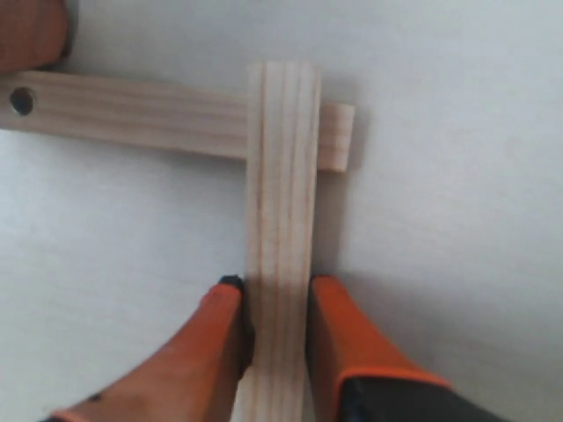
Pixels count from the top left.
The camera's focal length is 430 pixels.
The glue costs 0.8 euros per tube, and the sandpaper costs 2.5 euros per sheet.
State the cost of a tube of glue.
A tube of glue costs 0.8 euros.
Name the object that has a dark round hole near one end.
A wooden stick
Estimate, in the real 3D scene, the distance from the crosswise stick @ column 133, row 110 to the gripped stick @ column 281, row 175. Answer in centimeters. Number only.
4.1
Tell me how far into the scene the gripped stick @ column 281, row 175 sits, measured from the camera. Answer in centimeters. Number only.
10.1
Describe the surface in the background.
A plain, light grey surface
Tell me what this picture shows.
A gripper with orange and black fingers holds a pale wooden stick over another wooden stick on a light grey surface.
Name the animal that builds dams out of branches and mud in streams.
The beaver builds dams out of branches and mud.
